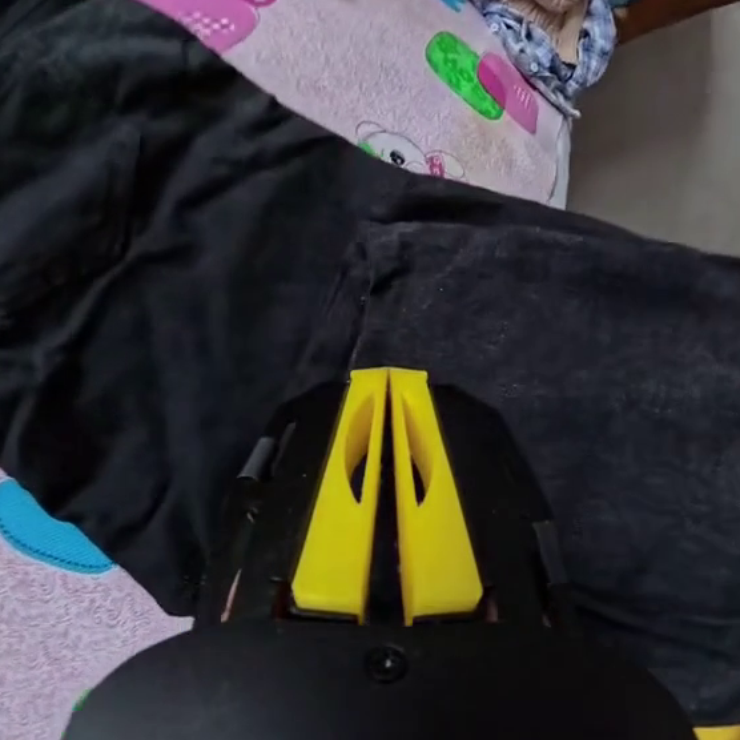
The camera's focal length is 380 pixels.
**How far is the spot at pixel (529, 67) from me, looking through this camera? (Unit: cm) Roughly is fine. Tell me briefly.**
It's roughly 37 cm from the lens.

**Tell me the distance from the camera to the spot at pixel (477, 81). (Unit: cm) Roughly is fine. Tell me briefly.**
Roughly 33 cm.

**dist the spot at pixel (529, 664) to the spot at pixel (529, 67)? (Unit: cm) Roughly is fine. Tell me briefly.**
Roughly 58 cm in a straight line.

**What is the depth value of the spot at pixel (465, 156)? (Unit: cm) Roughly is fine. Tell me briefly.**
29 cm, roughly.

